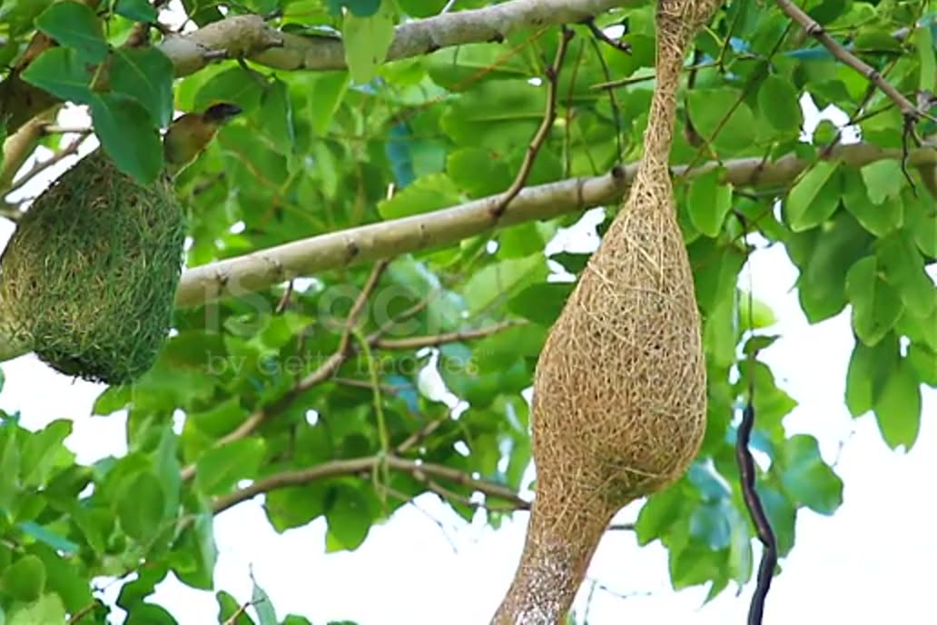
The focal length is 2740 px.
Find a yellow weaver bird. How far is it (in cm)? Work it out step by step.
Position in the image: (194, 134)
Endpoints: (167, 160), (230, 103)
Size in the image = √((230 − 167)² + (160 − 103)²) = 85 px
Actual size ≈ 7.4 cm
Depth = focal length × actual size / size in the image = 2740 × 7.4 / 85 = 238.5 cm
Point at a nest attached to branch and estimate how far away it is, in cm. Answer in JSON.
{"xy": [618, 361], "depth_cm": 230.4}
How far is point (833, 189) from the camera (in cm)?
286.1
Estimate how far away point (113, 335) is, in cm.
239.2
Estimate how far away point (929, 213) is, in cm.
287.8
